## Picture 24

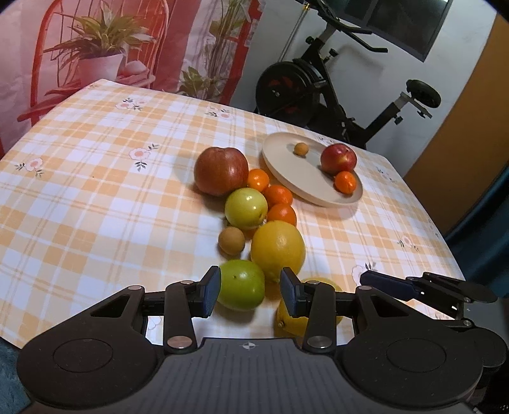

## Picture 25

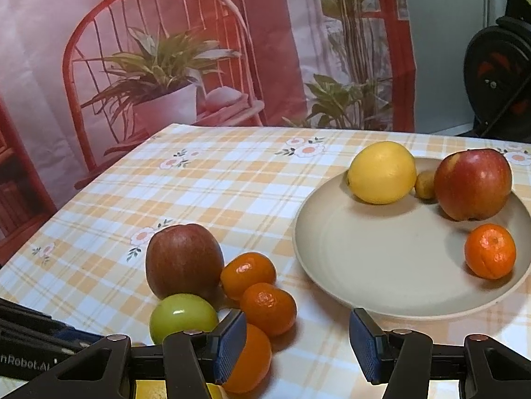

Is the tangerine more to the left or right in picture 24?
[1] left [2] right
2
